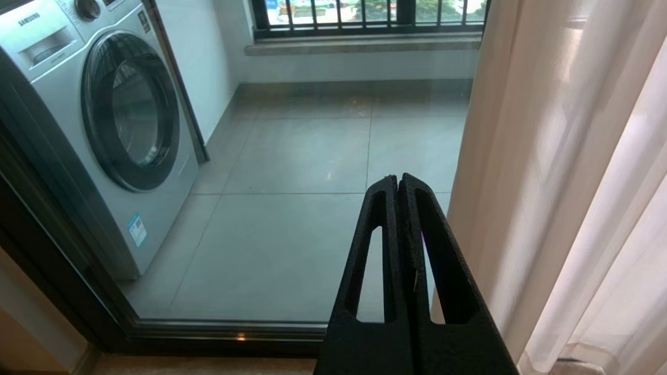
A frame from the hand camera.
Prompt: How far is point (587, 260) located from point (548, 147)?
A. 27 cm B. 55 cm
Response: A

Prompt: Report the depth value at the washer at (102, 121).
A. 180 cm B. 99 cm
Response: B

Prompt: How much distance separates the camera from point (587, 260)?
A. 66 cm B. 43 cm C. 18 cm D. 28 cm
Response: A

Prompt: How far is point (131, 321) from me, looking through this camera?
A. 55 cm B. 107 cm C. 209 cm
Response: B

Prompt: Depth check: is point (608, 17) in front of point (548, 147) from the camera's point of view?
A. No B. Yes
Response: B

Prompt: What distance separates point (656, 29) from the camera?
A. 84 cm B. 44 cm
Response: B

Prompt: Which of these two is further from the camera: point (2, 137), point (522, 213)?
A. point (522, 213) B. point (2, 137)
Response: B

